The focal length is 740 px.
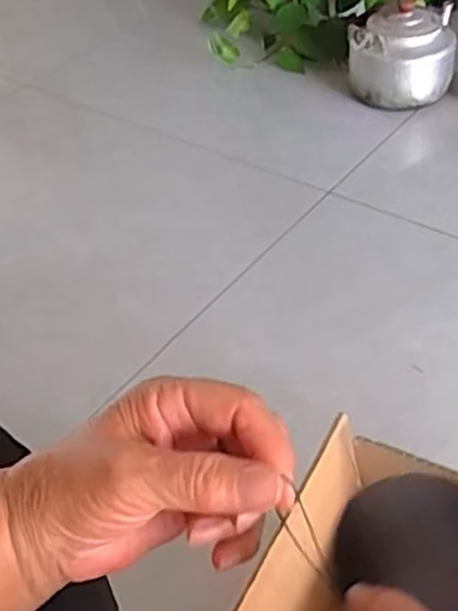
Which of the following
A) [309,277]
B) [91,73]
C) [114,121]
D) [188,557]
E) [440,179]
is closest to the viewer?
[188,557]

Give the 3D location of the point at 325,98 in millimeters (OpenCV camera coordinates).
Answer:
(193, -414, 1468)

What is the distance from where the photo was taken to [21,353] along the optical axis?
43.41 inches

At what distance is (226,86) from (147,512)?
141.6 cm

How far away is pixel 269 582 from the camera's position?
536 mm

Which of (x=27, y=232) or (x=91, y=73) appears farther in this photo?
(x=91, y=73)

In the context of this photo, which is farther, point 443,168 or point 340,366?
point 443,168

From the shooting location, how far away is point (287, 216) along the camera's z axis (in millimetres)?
1239

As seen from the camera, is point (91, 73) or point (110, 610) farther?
point (91, 73)

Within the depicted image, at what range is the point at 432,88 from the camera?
141.3cm

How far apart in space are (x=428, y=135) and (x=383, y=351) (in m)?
0.588

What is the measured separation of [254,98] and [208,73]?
0.175m

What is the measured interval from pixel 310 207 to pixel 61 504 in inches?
39.68

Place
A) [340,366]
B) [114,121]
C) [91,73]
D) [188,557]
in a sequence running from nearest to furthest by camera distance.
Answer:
[188,557]
[340,366]
[114,121]
[91,73]

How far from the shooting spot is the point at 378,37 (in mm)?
1382

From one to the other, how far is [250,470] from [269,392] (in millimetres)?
695

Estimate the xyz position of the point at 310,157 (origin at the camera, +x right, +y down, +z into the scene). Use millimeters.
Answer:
(155, -278, 1385)

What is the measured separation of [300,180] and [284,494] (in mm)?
1139

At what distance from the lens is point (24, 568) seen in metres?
0.305

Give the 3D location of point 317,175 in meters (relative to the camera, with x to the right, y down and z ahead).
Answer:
(0.166, -0.243, 1.373)

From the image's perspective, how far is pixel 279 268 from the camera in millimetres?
1145

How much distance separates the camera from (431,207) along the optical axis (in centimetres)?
122.4

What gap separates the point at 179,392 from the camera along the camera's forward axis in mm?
313
